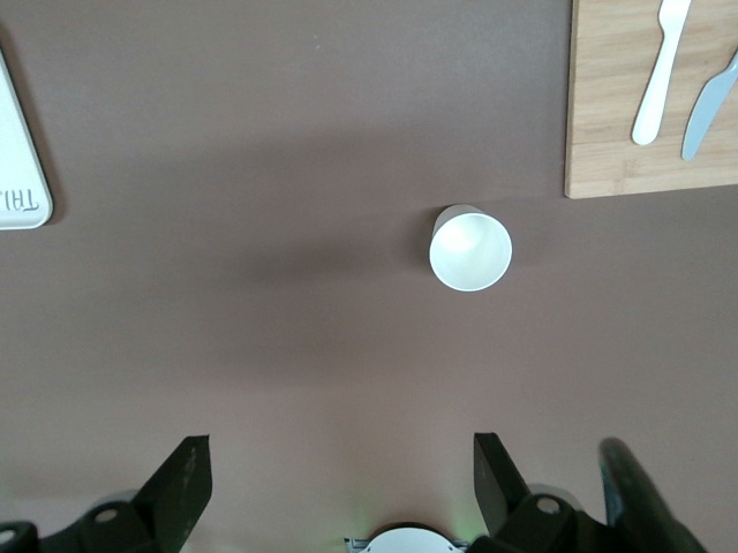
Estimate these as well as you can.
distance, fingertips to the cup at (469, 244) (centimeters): 35.8
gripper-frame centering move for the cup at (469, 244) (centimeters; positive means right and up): (12.1, 5.8)
